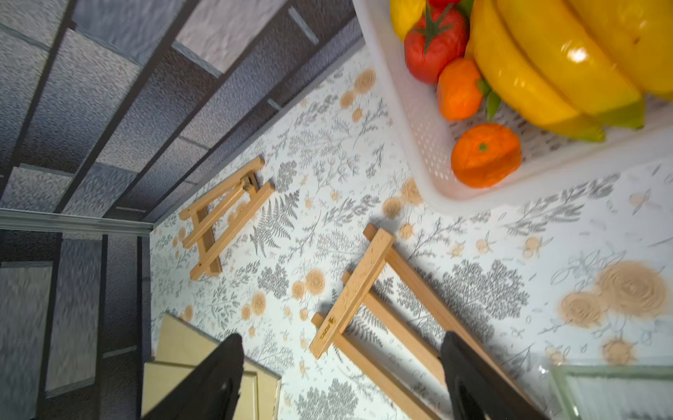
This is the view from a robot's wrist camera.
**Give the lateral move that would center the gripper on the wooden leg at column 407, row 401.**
right: 0.08 m

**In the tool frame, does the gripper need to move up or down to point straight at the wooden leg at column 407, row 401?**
down

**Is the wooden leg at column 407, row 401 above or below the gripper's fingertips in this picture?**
below

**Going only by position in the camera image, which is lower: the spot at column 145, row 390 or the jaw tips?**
the spot at column 145, row 390

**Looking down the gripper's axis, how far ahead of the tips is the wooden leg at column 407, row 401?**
about 0.09 m

